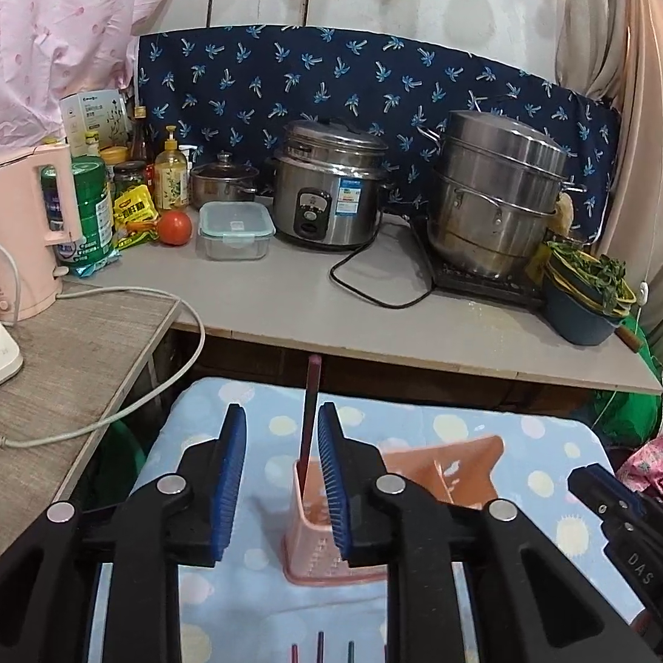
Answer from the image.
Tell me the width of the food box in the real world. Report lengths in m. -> 0.151
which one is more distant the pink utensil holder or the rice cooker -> rice cooker
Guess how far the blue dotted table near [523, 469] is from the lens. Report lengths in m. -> 0.401
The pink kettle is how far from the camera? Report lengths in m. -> 0.420
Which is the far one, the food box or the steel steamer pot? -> food box
